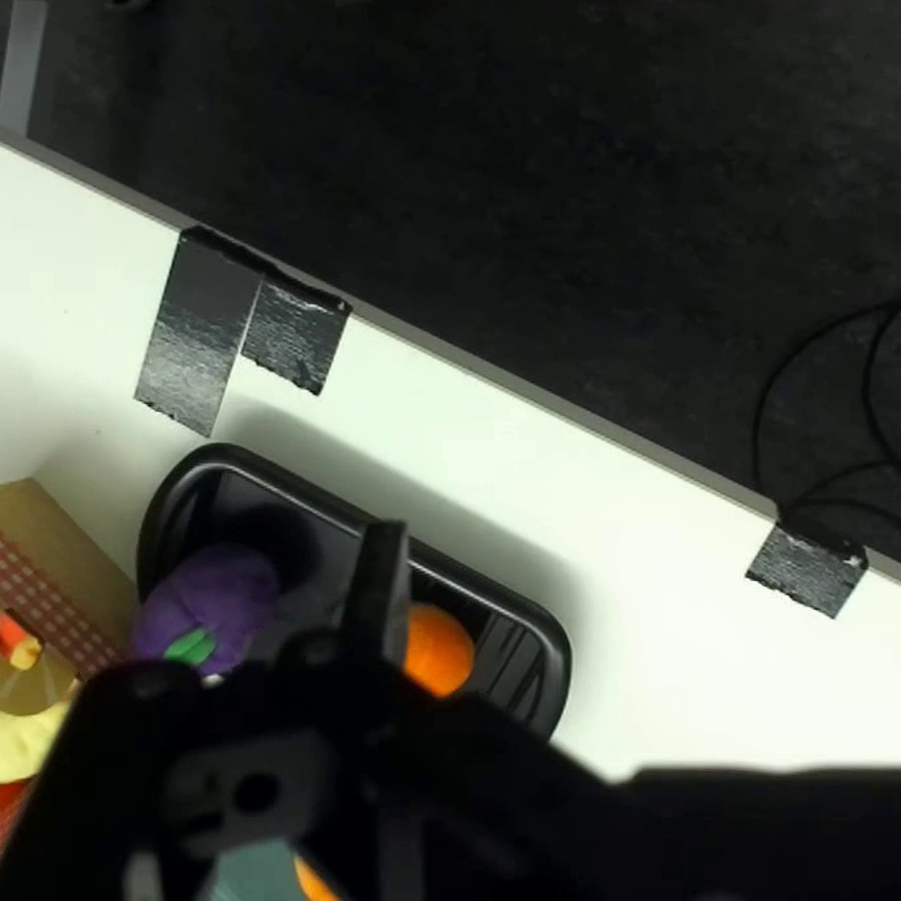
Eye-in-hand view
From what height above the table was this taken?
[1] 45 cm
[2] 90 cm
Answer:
1
